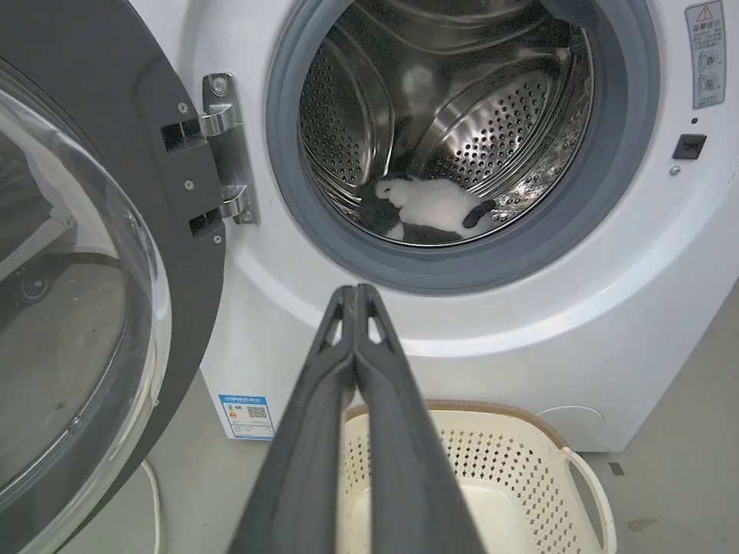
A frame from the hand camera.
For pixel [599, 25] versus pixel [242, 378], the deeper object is pixel [242, 378].
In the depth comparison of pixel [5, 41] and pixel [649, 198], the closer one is pixel [5, 41].
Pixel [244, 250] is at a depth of 424 mm.
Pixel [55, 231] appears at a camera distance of 230 mm.
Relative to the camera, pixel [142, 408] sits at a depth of 239 mm.
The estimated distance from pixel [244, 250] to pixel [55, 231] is 203 mm.
